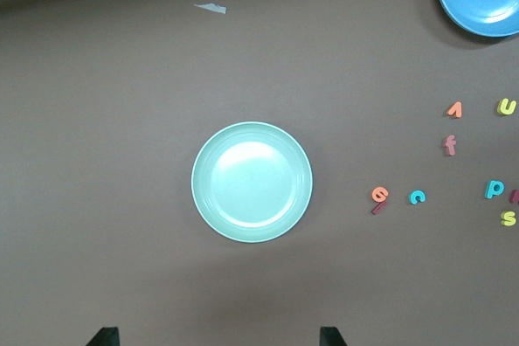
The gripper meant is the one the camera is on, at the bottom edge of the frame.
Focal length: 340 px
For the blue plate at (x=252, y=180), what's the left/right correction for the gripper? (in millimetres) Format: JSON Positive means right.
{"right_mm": 26}
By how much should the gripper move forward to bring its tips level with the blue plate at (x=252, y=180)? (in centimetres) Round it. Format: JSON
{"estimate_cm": 42}
